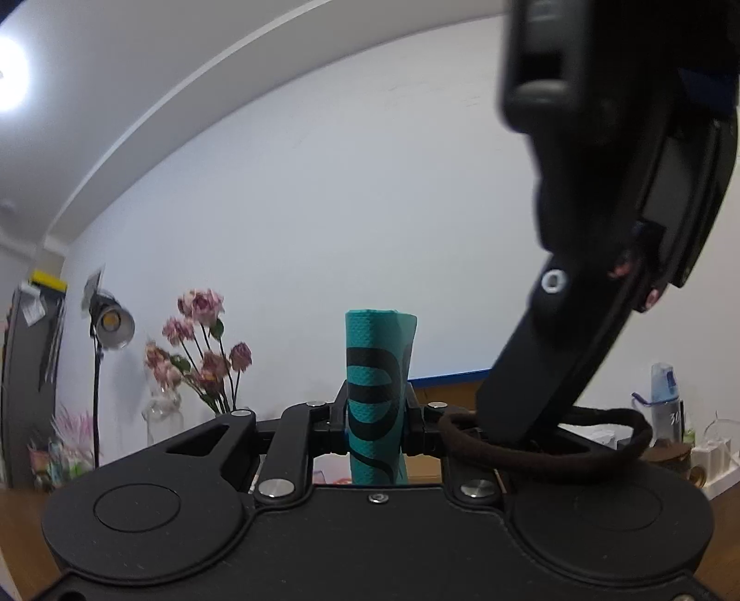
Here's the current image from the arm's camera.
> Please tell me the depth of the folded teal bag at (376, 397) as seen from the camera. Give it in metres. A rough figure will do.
0.10 m
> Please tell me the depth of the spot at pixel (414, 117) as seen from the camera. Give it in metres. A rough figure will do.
1.04 m
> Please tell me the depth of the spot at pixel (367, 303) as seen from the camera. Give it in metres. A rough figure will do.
0.93 m
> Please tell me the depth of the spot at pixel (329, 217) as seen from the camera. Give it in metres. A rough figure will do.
1.06 m
